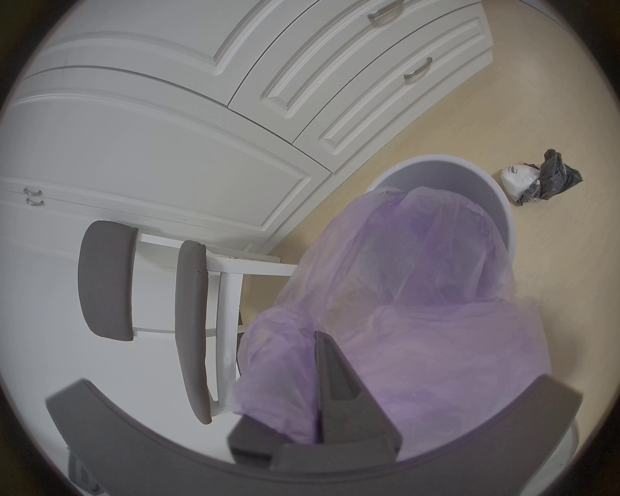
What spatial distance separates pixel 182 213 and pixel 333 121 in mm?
524

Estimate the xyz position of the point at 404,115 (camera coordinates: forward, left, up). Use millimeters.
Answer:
(383, -290, 409)

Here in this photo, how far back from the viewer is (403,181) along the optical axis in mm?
246

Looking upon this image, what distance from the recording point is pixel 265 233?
0.702 m

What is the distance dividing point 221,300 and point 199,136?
360 millimetres

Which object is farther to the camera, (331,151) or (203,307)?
(331,151)

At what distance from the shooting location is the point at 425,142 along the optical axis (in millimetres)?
388

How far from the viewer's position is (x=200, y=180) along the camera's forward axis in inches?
15.26

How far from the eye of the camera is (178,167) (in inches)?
12.97

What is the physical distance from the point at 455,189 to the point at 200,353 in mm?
484

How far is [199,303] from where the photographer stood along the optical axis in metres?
0.216

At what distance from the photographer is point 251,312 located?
94.9 cm

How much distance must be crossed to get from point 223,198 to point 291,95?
1.123 ft

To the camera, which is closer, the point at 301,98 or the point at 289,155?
the point at 301,98

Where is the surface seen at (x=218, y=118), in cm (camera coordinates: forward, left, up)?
(27.6, 19.8, 28.3)

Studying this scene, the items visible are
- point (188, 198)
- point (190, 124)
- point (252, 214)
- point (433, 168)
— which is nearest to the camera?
point (433, 168)

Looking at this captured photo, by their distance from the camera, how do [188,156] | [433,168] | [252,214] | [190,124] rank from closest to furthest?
[433,168], [190,124], [188,156], [252,214]

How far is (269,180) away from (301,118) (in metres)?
0.201

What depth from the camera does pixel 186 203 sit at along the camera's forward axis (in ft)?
1.412

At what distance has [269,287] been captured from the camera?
0.835 metres

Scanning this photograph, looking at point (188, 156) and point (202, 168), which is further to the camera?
point (202, 168)

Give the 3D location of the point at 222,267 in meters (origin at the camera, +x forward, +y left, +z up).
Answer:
(0.261, 0.146, -0.030)

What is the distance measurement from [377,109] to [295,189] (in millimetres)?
349
